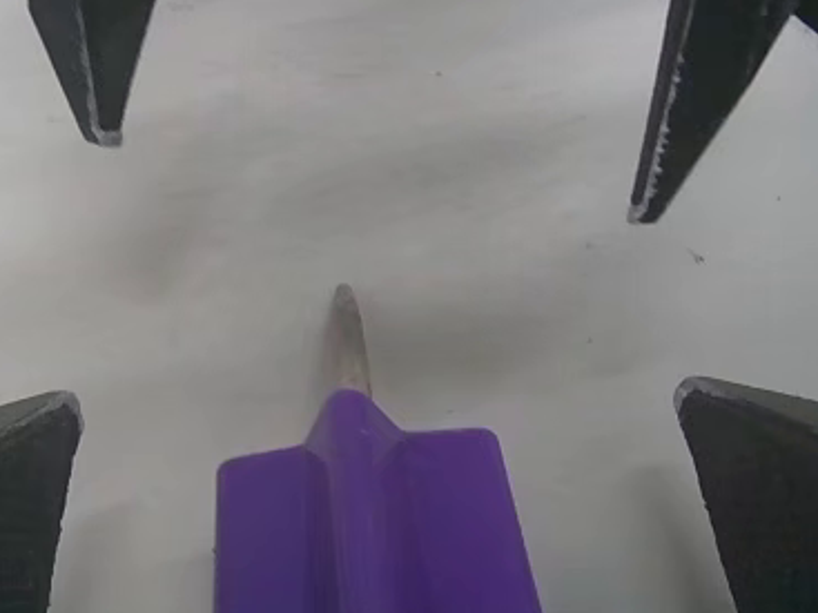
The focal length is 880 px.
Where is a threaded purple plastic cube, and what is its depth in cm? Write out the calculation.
Position in the image: (373, 560)
Edge pixels: (217, 577), (531, 577)
Size in the image = 531 − 217 = 314 px
Actual size ≈ 3.1 cm
Distance = focal length × actual size ÷ size in the image = 880 × 3.1 ÷ 314 = 8.7 cm
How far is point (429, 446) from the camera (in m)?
0.094
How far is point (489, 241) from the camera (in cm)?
14.1
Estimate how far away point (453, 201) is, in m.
0.148
